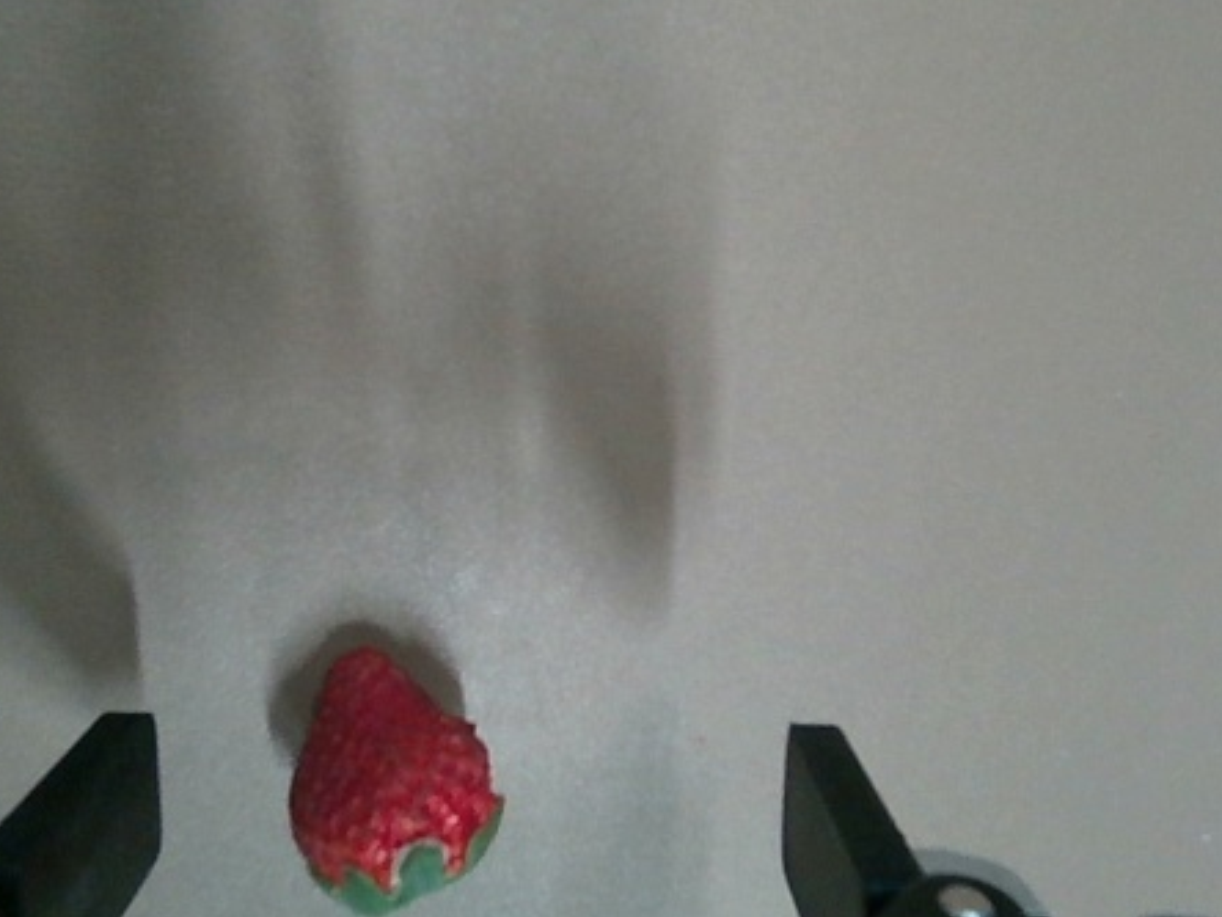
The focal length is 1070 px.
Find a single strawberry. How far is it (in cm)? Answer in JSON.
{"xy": [389, 791], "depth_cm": 15.2}
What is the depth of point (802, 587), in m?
0.19
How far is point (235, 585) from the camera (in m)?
0.16
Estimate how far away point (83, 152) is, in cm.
14.2
